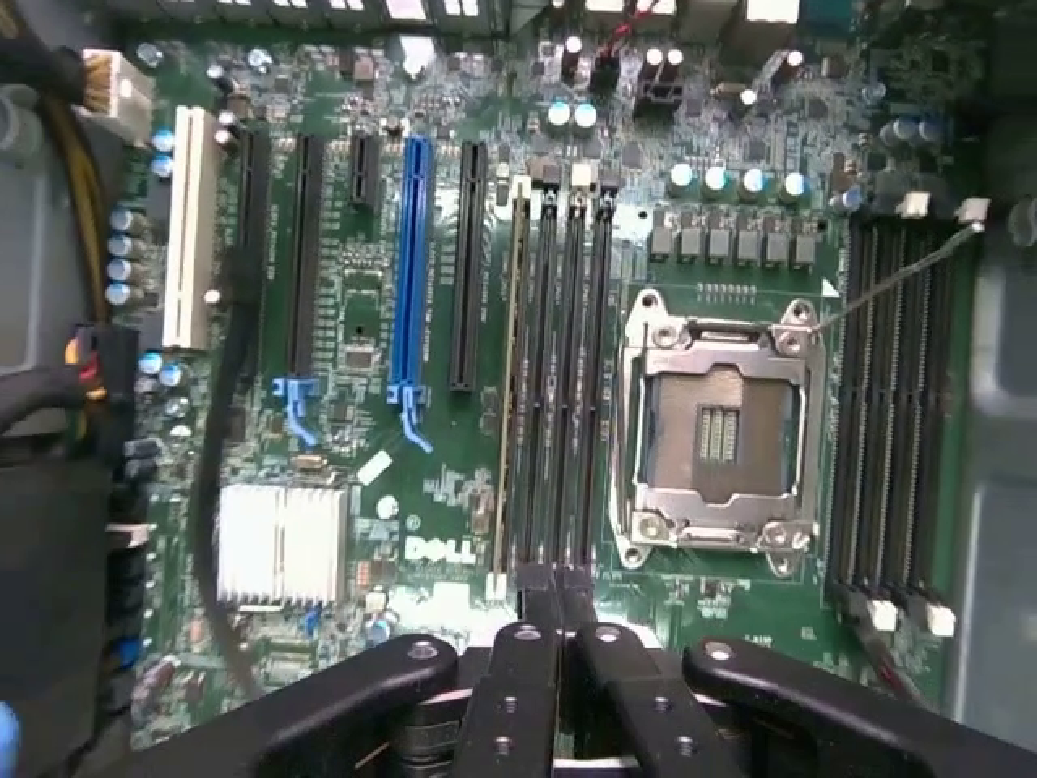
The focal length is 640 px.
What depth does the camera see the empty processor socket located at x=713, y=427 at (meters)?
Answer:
0.236 meters.
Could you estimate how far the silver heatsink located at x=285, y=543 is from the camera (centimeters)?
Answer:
23.2 centimeters.
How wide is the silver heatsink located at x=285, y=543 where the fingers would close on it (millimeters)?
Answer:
46 millimeters.
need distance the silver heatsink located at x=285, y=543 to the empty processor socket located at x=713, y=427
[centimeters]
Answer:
16.3 centimeters.
